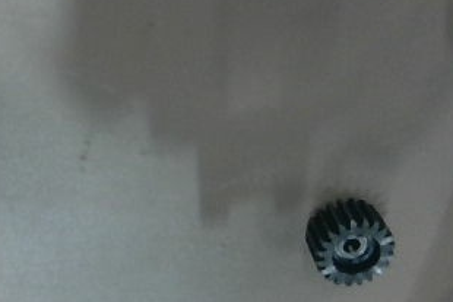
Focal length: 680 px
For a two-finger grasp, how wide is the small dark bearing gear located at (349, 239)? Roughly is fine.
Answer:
about 21 mm
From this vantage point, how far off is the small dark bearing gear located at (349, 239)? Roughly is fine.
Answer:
about 178 mm
